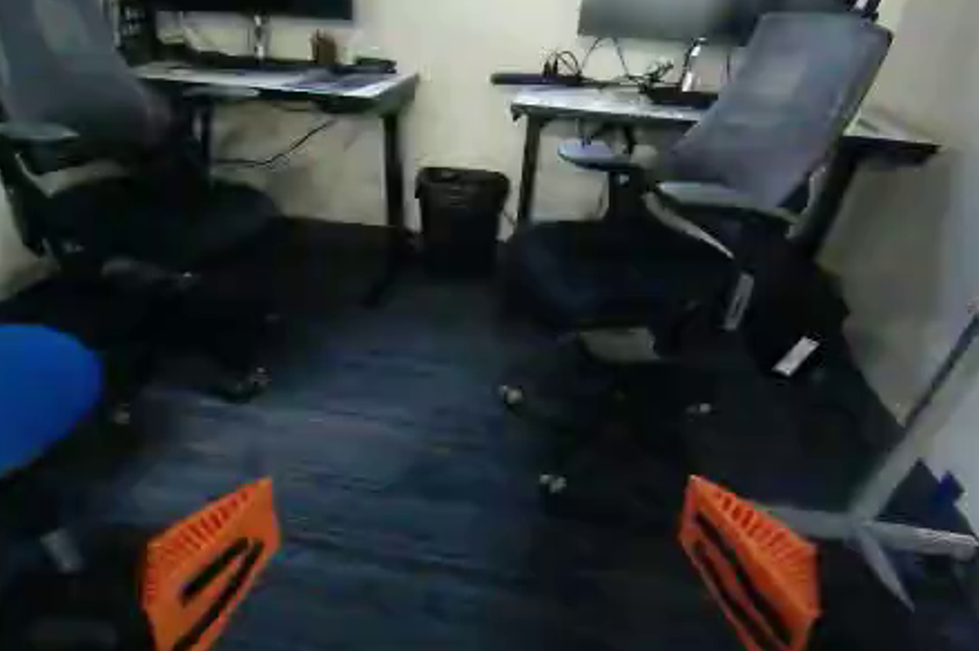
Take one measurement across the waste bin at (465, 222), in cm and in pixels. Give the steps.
Real size ≈ 33.6 cm
Edge pixels: (420, 222), (500, 222)
Apparent size = 500 - 420 = 80 px
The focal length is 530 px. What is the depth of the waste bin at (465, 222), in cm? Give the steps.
Distance = focal length × real size / apparent size = 530 × 33.6 / 80 = 222.6 cm
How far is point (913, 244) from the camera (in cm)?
155.1
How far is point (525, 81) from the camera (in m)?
2.000
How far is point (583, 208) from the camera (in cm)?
230.5
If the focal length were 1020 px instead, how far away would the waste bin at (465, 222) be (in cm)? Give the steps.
Distance = focal length × real size / apparent size = 1020 × 33.6 / 80 = 428.4 cm
